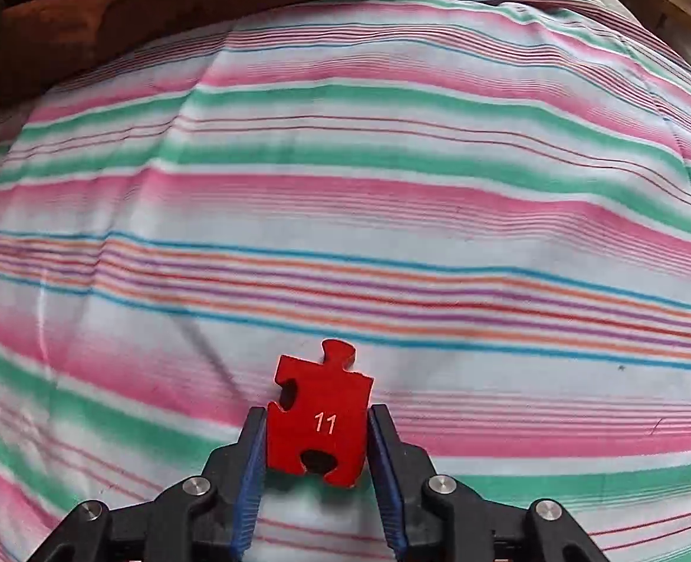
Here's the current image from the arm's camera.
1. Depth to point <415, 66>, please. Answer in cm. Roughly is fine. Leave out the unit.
18
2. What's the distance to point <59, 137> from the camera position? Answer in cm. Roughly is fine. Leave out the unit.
19
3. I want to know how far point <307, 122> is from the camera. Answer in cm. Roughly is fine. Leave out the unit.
17
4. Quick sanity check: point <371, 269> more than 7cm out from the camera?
yep
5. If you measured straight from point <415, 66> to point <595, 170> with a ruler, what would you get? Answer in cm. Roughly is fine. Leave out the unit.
11
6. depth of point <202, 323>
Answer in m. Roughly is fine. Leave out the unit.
0.13
